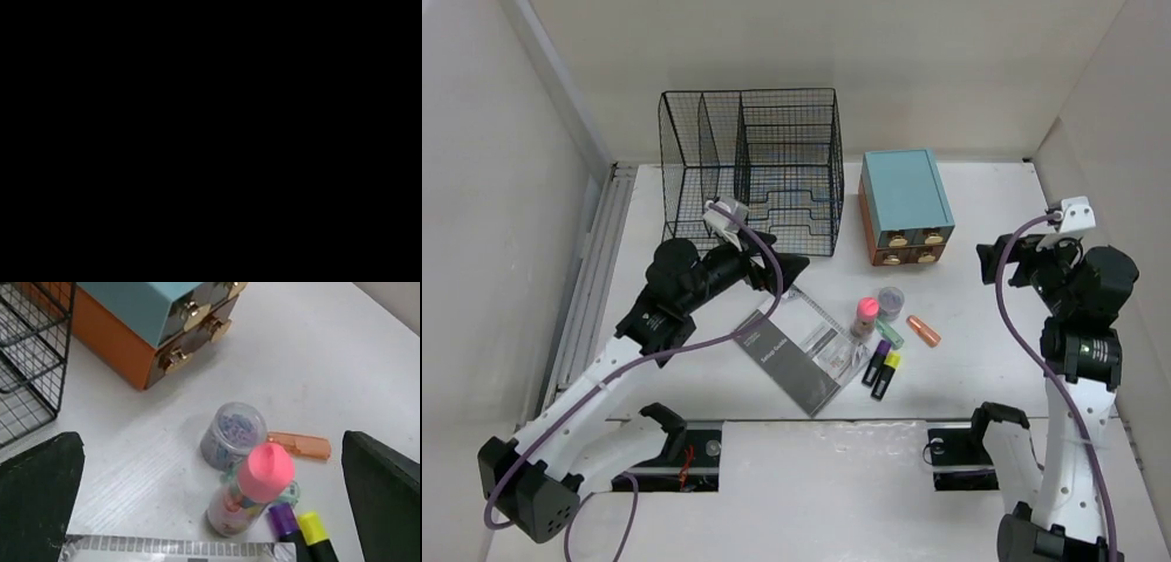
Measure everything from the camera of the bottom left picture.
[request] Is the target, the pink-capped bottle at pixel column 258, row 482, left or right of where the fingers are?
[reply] For the pink-capped bottle at pixel column 258, row 482, it's right.
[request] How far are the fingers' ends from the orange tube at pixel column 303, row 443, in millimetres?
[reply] 411 millimetres away.
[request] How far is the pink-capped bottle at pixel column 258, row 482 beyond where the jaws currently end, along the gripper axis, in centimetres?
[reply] Around 9 centimetres to go.
